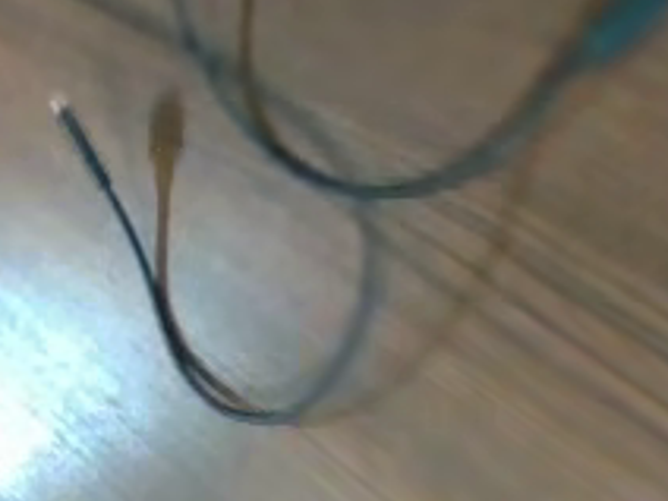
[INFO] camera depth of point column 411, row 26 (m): 0.360
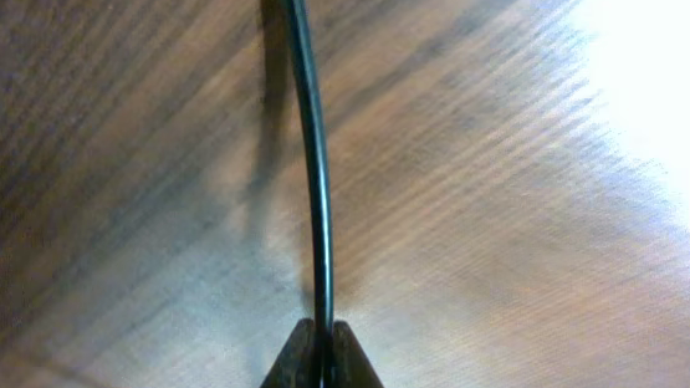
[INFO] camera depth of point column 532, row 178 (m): 0.079
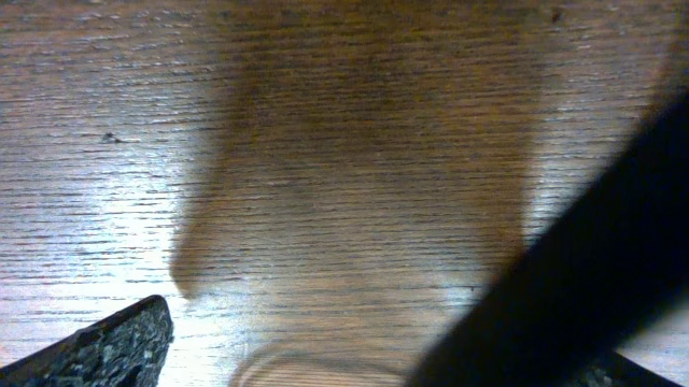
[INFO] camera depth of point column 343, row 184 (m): 0.076
